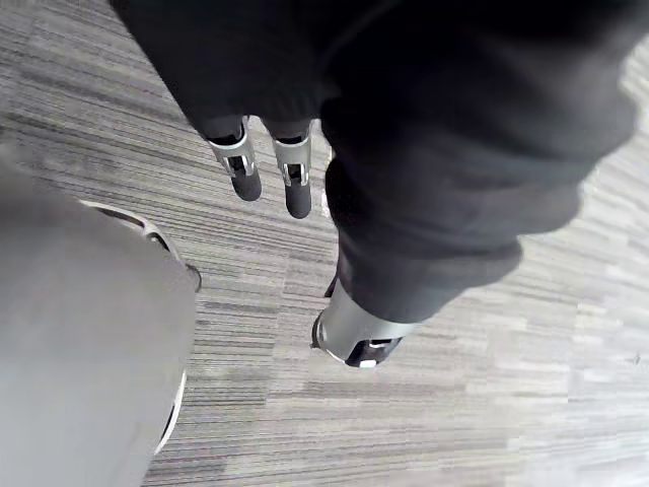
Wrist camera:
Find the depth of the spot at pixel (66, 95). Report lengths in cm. It's roughly 45.7 cm from the lens.
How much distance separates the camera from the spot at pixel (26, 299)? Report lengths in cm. Roughly 9.5 cm.
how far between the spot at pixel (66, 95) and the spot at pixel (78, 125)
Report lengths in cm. Around 4.6 cm.
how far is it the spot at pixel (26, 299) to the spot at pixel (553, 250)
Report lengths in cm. Best guess: 108.3 cm.
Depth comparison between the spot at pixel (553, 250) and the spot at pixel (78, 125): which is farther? The farther one is the spot at pixel (553, 250).
